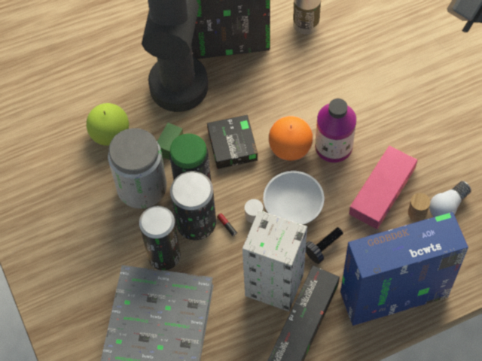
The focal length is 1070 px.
In this picture, how far from the camera is the block at pixel column 382, row 187 (metres)? Answer: Roughly 1.74 m
Find the distance between the bottle at pixel column 335, row 131 and the camera. Measure in metres. Answer: Roughly 1.71 m
distance camera the surface at column 318, row 294
Measure in metres. Answer: Roughly 1.65 m
How far back from the lens is the bowl at pixel column 294, row 197 (metres)? Answer: Roughly 1.76 m
how far away is the surface at column 186, row 175 from the camera in this shot
Measure in metres. Answer: Roughly 1.65 m
how far between the bowl at pixel column 294, row 197 and the block at pixel column 382, row 187
Measure in metres. Answer: Roughly 0.15 m
Between the bottle at pixel column 335, row 131 and the can at pixel column 160, row 238, how far is it (metres)? Answer: Roughly 0.34 m
Give me the direct distance from the surface at column 22, row 252 to the surface at column 140, row 357. Measure in metres. Answer: Roughly 0.28 m
